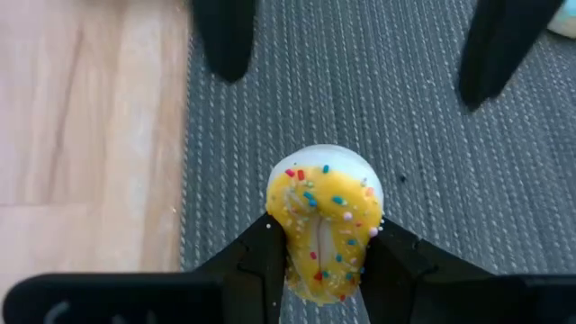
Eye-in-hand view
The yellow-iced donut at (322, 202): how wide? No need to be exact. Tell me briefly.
1 in or so.
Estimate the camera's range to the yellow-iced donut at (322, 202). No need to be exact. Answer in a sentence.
Its depth is about 3 in.
